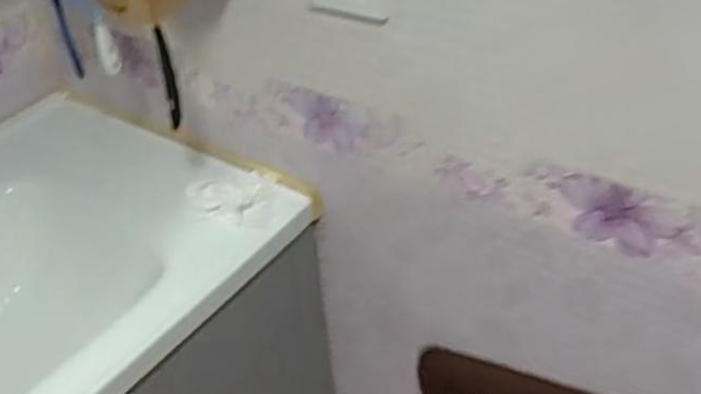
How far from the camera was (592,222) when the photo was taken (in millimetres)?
659

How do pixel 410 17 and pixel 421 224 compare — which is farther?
pixel 421 224

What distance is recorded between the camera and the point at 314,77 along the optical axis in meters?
0.75

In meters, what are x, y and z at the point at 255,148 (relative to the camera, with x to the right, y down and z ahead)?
(-0.112, -0.057, 0.868)

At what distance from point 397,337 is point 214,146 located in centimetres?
32.6

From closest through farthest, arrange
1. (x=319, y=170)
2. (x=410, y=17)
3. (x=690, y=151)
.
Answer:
(x=690, y=151)
(x=410, y=17)
(x=319, y=170)

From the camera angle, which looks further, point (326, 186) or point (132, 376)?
point (326, 186)

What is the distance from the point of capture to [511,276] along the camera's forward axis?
0.75m

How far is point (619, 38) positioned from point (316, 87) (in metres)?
0.31

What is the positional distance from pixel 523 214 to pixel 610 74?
0.550 ft

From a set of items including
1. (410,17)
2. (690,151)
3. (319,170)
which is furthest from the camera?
(319,170)

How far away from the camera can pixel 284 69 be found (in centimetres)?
77.2

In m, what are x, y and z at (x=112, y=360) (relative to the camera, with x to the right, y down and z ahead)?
(-0.225, 0.155, 0.691)

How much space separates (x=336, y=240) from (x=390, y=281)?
7.8 centimetres

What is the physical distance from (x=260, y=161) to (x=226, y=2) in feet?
0.64

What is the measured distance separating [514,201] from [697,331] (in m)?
0.19

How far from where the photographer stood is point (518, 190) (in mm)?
686

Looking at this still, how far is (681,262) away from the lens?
629mm

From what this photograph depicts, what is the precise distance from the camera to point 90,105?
101.0 centimetres

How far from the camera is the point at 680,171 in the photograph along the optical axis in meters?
0.59

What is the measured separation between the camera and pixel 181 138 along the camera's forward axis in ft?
3.07

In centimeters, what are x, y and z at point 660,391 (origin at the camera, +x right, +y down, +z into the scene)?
(28.5, 17.9, 70.4)

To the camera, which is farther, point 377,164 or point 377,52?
point 377,164
